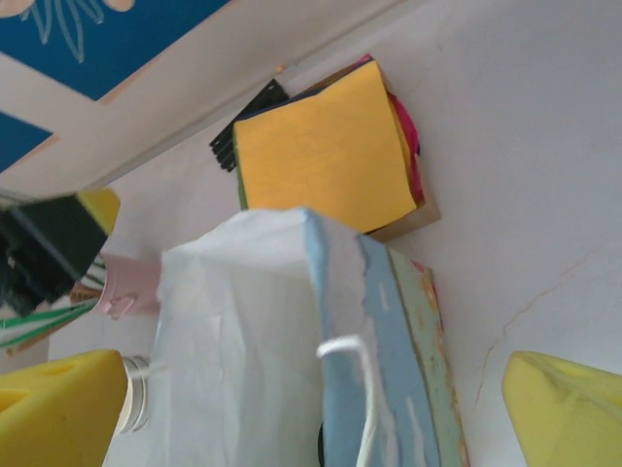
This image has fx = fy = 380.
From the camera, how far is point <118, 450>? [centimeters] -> Approximately 60.6 centimeters.
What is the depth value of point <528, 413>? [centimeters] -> Somewhere near 8.4 centimeters.
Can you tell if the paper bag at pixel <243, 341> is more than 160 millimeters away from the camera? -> Yes
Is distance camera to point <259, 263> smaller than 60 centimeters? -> Yes
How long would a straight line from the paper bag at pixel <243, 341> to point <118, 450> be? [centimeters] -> Estimated: 48.2 centimeters.
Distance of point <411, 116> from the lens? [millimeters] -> That's 472 millimeters.
